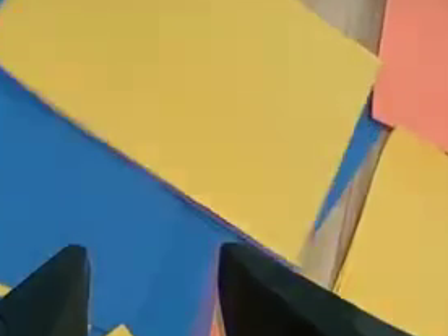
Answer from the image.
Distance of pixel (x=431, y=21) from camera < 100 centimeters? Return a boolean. True
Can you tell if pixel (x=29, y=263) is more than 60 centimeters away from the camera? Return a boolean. False
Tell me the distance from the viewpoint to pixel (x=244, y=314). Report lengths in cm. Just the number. 9.3
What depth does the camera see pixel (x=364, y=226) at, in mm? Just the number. 480
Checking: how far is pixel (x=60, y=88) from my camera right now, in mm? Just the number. 396
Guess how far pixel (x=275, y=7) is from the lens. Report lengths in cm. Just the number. 51.1
